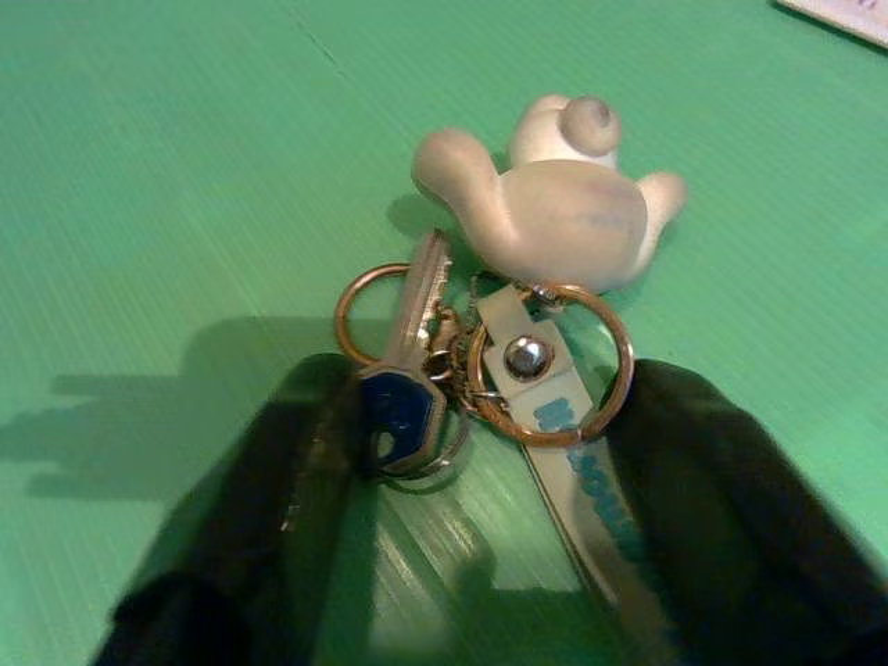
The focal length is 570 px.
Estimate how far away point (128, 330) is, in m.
0.109
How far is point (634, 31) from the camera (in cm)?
14.5
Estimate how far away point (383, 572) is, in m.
0.094
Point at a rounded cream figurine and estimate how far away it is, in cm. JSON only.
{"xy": [555, 196], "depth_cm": 9.3}
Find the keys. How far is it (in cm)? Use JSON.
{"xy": [418, 375], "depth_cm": 9.9}
